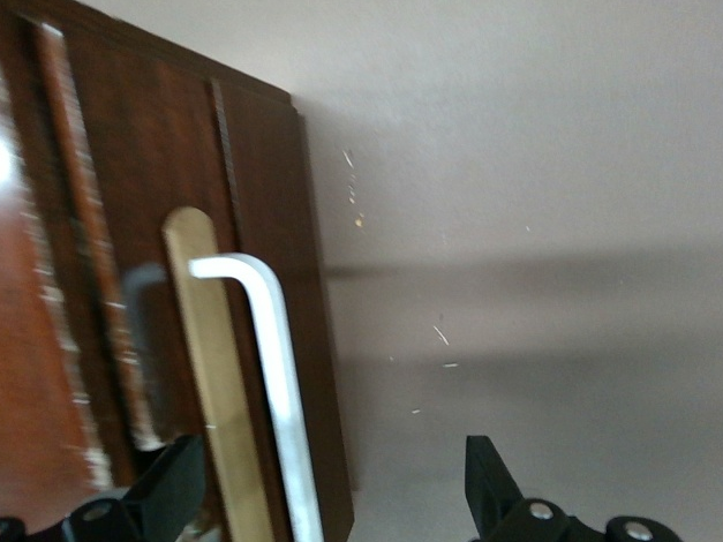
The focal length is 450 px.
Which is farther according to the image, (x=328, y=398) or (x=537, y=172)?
(x=328, y=398)

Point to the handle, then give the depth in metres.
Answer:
[279,386], 0.178 metres

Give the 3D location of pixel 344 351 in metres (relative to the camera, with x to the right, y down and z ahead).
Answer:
(-0.013, 0.062, 0.344)

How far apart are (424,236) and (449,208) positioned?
2.6 cm

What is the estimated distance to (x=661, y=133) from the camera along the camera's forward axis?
10.39 inches

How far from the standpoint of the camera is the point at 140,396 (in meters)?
0.149

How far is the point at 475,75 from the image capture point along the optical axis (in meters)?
0.282

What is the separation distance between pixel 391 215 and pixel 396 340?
93mm

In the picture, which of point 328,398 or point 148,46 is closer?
point 148,46

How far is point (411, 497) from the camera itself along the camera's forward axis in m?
0.357

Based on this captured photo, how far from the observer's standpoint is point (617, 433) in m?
0.307

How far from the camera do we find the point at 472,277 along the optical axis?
30.9 cm

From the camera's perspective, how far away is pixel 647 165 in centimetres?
26.9

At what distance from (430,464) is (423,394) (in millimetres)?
59

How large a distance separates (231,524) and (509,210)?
23.8 centimetres

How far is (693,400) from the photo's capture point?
291mm

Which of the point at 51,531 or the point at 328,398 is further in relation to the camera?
the point at 328,398

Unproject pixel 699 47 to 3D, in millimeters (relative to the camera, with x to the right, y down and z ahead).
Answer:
(190, -126, 251)
